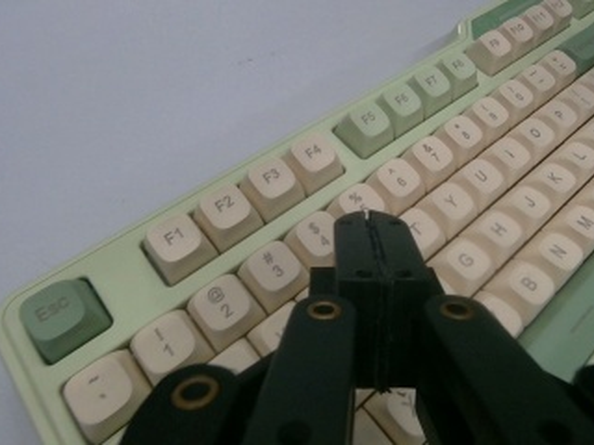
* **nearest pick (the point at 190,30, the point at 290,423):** The point at 290,423
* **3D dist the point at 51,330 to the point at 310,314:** 8.4 cm
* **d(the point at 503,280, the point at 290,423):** 10.6 cm
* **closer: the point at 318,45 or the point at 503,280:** The point at 503,280
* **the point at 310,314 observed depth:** 7.0 cm
